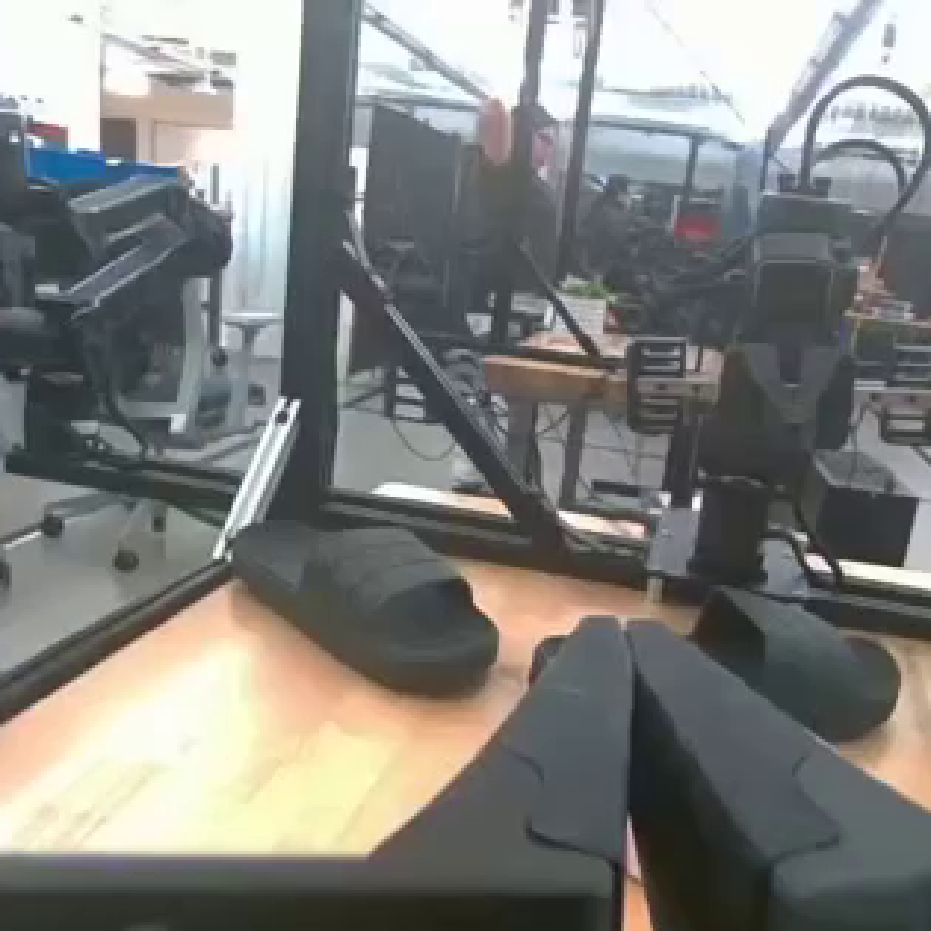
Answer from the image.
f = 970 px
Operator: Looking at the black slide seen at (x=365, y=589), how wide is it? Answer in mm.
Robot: Maybe 90mm.
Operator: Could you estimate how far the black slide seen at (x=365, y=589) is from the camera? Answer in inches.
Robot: Estimated at 22.7in.
